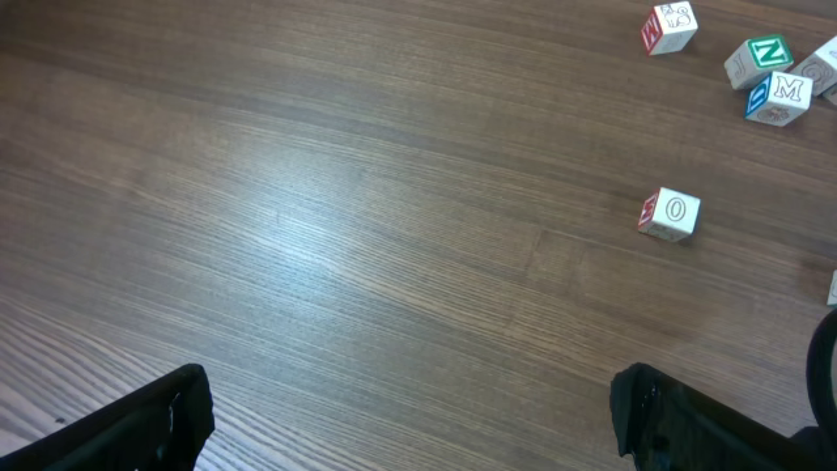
vertical offset of the pale numbered cube near (763,56) from the tool axis in the gripper's frame? Answer in cm. Round it.
=> Up 5 centimetres.
How far does the hand have to reach forward to get level with the pale numbered cube near (763,56)? Answer in cm. Round it.
=> 31 centimetres.
Does reaching the pale numbered cube near (763,56) mean moving the hand left or right?
=> Right.
